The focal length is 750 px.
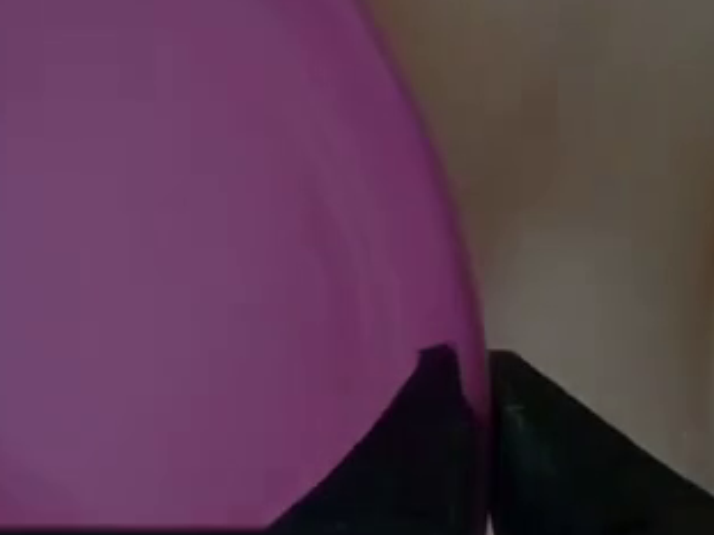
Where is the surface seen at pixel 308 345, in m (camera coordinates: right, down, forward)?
(-0.009, 0.015, 0.147)

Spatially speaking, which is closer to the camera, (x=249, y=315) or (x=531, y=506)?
(x=531, y=506)

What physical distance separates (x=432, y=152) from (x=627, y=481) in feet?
0.276

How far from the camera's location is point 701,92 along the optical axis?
0.414 ft

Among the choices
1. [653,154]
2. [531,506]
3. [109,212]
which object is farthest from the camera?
[109,212]

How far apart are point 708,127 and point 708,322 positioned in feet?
0.126

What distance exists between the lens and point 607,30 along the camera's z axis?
12.6 centimetres

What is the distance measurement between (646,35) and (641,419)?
0.252 ft

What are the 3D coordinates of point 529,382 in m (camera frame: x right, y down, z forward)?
(0.022, 0.014, 0.092)

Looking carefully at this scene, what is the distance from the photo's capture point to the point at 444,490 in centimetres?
6.6

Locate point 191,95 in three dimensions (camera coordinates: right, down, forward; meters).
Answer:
(-0.031, -0.032, 0.142)

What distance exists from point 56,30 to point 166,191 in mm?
36

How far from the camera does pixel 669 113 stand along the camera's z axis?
0.129 m

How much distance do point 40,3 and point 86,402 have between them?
81 mm

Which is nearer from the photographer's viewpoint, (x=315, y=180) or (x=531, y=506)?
(x=531, y=506)

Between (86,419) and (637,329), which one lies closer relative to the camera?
(637,329)

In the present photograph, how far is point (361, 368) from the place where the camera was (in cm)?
14.4

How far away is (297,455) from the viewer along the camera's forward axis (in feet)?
0.490

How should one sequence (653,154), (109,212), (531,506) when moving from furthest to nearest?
(109,212), (653,154), (531,506)

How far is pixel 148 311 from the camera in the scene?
155 mm

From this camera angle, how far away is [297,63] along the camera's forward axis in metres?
0.136

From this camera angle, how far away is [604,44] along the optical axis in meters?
0.127
